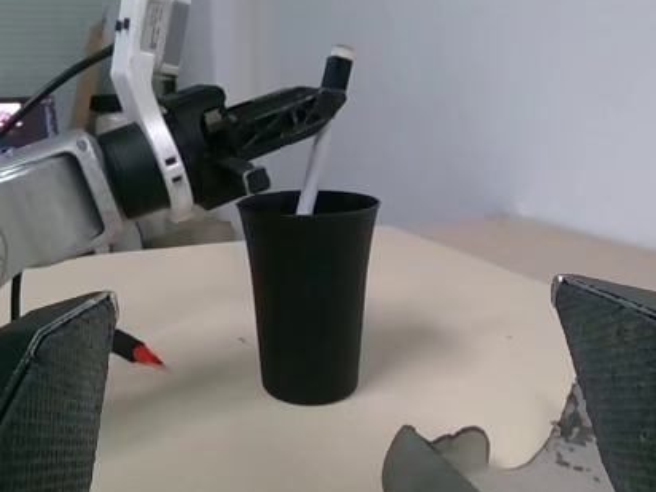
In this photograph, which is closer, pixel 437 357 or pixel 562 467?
pixel 562 467

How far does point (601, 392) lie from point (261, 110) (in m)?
0.263

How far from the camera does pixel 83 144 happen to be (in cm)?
29.2

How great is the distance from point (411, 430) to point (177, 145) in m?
0.170

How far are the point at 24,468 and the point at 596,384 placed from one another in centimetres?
7.6

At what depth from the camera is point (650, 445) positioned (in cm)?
7.9

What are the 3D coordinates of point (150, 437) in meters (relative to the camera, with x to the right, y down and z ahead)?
(-0.095, 0.103, 0.330)

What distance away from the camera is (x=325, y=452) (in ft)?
1.050

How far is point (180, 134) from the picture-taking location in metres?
0.303

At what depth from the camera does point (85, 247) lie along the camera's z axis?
0.300 metres

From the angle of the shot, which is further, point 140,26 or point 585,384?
point 140,26

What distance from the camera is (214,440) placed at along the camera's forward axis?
33.0cm

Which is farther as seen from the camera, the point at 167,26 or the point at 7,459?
the point at 167,26

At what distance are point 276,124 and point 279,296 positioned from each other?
0.093 metres

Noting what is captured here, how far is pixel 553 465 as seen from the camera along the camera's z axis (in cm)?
30.4

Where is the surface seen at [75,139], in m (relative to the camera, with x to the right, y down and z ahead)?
(-0.119, -0.051, 0.291)

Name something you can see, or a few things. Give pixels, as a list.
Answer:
- white marker [314, 161]

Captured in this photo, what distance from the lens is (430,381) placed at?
1.316ft
